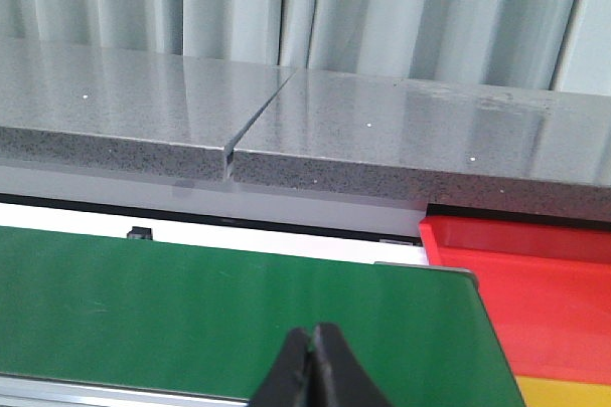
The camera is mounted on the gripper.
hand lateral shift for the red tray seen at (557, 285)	243mm right
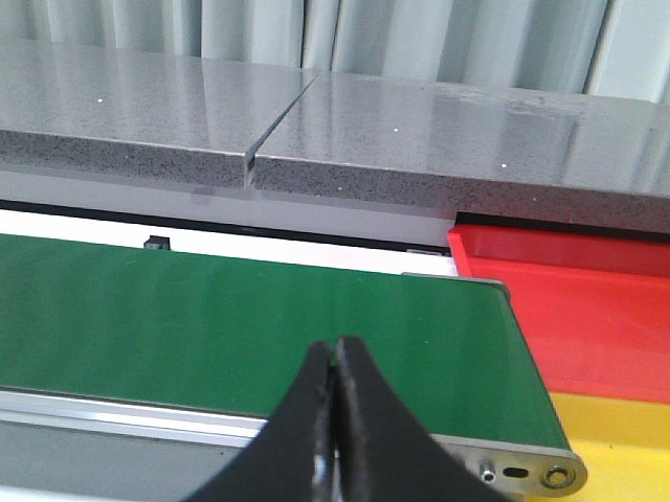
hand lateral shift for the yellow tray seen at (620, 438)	179mm right
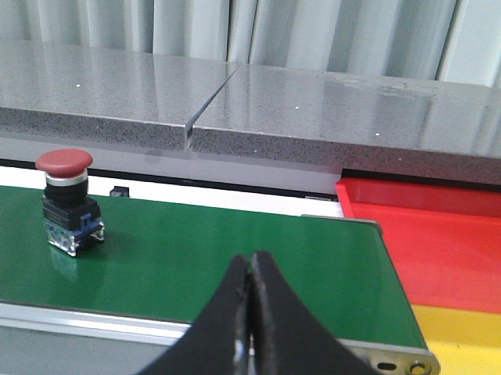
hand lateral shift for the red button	127mm left
